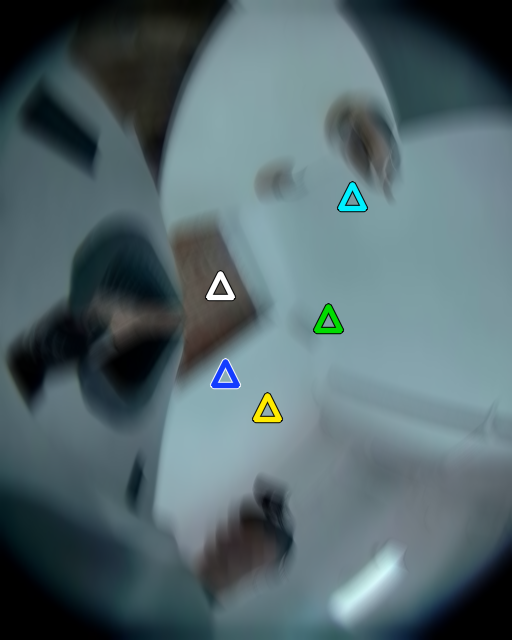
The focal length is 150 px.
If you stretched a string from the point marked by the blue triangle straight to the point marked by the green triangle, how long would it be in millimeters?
~705 mm
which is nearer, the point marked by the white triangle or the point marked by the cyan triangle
the point marked by the cyan triangle
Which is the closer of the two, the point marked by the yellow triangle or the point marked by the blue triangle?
the point marked by the blue triangle
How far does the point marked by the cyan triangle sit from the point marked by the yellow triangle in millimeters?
~1332 mm
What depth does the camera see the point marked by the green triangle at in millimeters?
~890 mm
